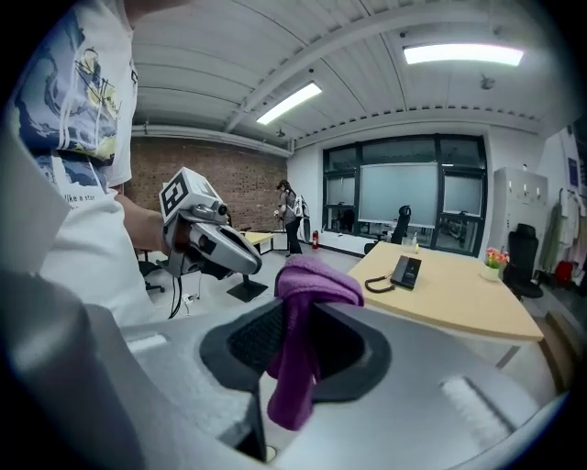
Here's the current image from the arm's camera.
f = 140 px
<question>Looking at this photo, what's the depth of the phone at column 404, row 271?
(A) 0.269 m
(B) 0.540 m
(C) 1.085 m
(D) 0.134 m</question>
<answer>(B) 0.540 m</answer>
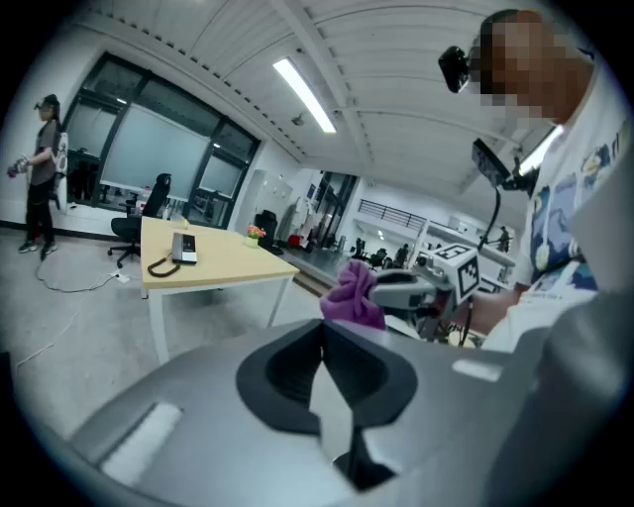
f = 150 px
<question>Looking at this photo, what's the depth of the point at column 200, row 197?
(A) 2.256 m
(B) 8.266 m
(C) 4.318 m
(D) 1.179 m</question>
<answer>(A) 2.256 m</answer>
